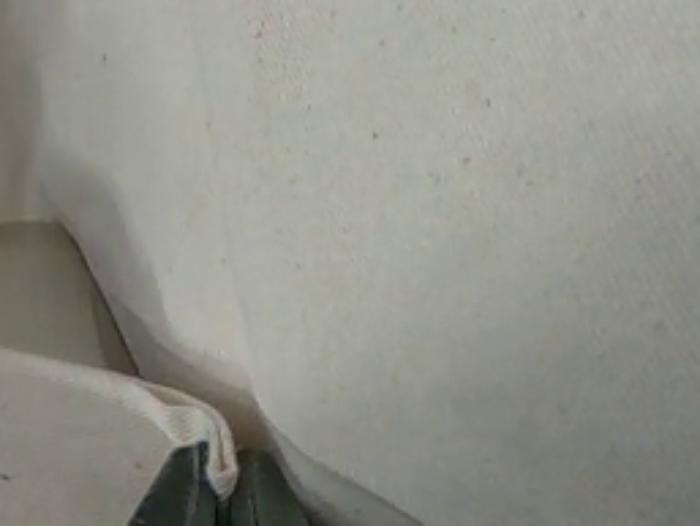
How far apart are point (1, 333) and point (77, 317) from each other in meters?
0.01

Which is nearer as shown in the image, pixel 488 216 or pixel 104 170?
pixel 488 216

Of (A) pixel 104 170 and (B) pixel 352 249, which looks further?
(A) pixel 104 170

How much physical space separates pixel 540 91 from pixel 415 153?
0.058 feet

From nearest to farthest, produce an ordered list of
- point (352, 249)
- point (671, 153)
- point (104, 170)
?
point (671, 153)
point (352, 249)
point (104, 170)

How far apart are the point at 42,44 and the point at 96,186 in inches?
1.23

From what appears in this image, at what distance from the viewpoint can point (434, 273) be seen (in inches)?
3.93

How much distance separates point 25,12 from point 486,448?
13.5 centimetres

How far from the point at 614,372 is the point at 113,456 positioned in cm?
8.4

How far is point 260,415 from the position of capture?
0.14 meters

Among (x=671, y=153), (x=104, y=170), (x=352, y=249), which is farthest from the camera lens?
(x=104, y=170)

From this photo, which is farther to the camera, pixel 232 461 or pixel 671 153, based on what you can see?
pixel 232 461

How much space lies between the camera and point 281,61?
0.12 metres

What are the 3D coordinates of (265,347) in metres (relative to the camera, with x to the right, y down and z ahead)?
(-0.011, 0.011, 0.133)

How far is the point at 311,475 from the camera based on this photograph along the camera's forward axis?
124mm

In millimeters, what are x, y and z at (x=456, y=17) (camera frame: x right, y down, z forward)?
(9, -20, 93)

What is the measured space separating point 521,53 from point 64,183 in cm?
12.5

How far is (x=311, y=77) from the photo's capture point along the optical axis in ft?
0.37

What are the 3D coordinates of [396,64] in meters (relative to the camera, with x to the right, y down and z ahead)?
(0.004, -0.018, 0.101)

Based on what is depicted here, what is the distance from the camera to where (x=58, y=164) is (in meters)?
0.20

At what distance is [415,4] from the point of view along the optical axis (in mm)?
97

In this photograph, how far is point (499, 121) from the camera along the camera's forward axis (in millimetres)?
89

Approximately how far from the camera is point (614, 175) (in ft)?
0.26
